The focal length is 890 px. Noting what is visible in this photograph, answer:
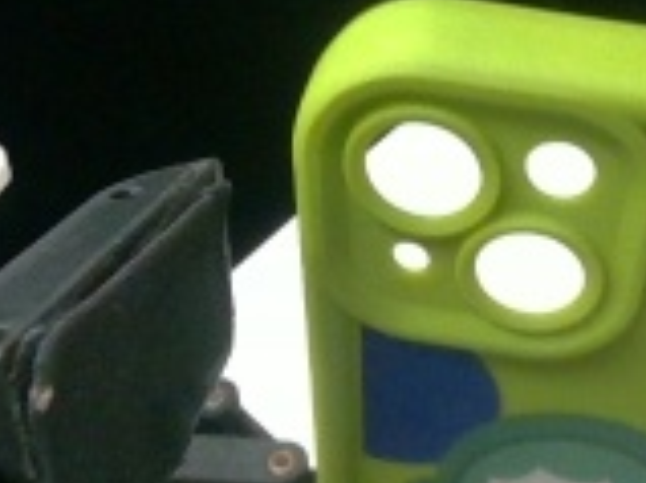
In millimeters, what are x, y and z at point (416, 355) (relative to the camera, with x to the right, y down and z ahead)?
(12, 15, 116)

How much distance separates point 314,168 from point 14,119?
44.32 inches

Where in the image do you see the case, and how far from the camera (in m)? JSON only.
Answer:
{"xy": [627, 342], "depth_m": 0.104}

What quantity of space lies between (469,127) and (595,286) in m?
0.023

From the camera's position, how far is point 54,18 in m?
1.169

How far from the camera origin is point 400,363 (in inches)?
4.66

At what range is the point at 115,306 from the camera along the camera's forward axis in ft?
0.259

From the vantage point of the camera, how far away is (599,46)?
0.090 meters

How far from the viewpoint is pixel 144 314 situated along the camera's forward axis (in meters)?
0.083

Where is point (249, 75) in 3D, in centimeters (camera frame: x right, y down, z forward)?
(-10.4, -25.1, 136.0)

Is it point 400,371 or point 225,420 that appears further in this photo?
point 225,420

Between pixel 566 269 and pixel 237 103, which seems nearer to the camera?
pixel 566 269

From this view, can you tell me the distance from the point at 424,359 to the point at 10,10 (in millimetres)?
1127

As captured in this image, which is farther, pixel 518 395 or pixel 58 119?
pixel 58 119

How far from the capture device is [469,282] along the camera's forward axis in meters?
0.104

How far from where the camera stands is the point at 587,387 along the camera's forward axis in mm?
111

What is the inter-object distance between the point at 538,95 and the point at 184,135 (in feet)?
4.082

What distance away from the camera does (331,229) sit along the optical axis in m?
0.108
